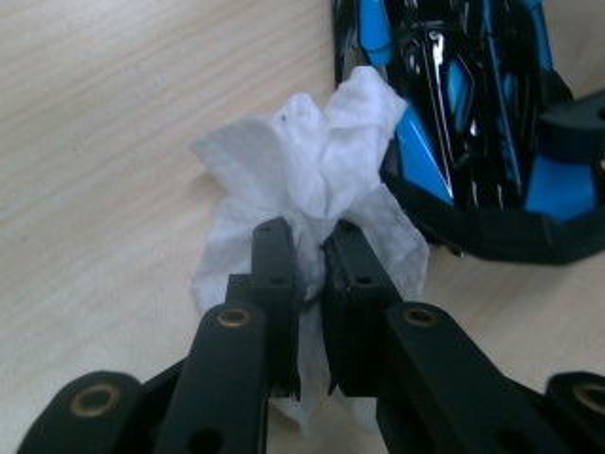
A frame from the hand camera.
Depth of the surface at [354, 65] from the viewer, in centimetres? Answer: 12.7 cm
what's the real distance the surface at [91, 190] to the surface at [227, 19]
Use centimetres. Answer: 7.8 cm
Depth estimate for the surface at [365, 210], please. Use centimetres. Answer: 8.7 cm
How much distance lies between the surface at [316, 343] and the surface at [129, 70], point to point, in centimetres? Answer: 10.5 cm
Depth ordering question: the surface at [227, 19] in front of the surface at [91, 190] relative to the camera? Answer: No
